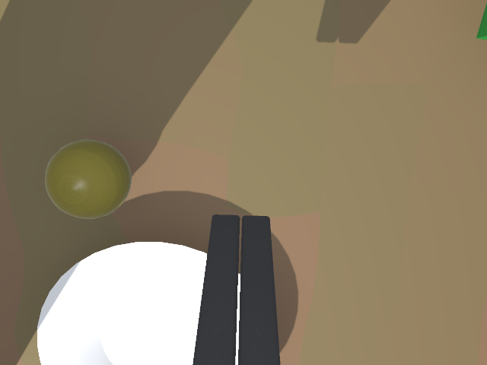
Only counting the approach direction, the spot at pixel (x=63, y=188) is forward of the fingertip plane by 3.0 centimetres.
Only counting the approach direction, the ball at (x=87, y=179) is forward of the fingertip plane by 3.2 centimetres.
Only counting the approach direction, the plate at (x=126, y=308) is forward of the fingertip plane by 3.4 centimetres.
Only counting the approach direction, the spot at pixel (x=34, y=200) is forward of the fingertip plane by 6.0 centimetres.
Only counting the approach direction, the spot at pixel (x=337, y=312) is forward of the fingertip plane by 3.6 centimetres.
